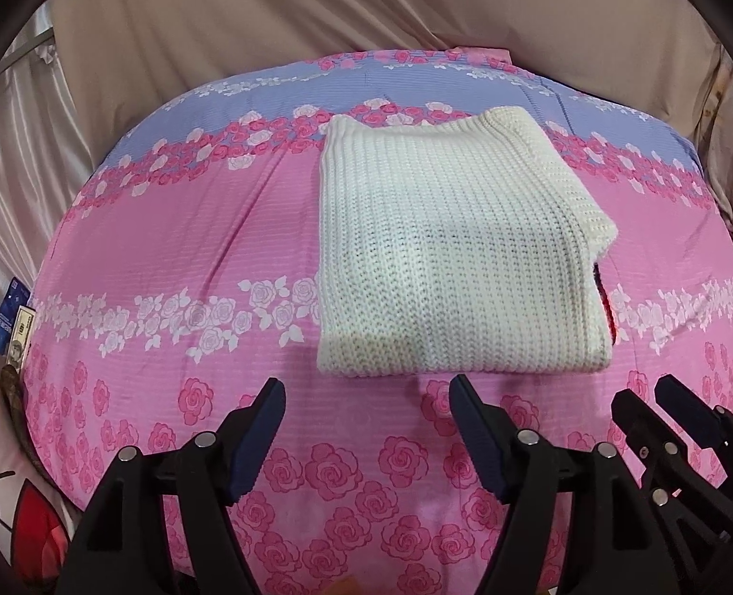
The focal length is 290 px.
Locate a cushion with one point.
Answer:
(40, 530)

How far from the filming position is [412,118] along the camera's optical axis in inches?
12.90

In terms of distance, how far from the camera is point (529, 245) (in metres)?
0.161

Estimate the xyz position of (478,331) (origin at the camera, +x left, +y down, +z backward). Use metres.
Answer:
(-0.065, 0.020, -0.161)

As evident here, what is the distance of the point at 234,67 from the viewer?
435mm

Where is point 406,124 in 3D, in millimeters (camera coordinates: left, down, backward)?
(-50, -218, -320)

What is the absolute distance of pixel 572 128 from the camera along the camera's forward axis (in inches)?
12.53

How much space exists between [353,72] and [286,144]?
0.752 ft

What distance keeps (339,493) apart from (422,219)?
183 millimetres

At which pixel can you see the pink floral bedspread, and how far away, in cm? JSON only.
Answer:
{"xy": [175, 230], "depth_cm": 26.8}

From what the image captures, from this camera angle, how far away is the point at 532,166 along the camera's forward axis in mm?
183

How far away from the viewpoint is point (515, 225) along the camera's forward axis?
165 mm

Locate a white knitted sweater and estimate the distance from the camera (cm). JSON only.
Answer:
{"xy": [452, 249], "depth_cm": 16.6}

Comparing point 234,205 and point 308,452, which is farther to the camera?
point 234,205

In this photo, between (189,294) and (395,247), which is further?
(189,294)

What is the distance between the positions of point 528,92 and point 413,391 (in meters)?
0.513

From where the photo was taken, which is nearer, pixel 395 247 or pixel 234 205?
pixel 395 247

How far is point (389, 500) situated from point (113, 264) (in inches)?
15.19

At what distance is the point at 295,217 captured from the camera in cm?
25.9

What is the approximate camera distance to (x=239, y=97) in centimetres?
37.9
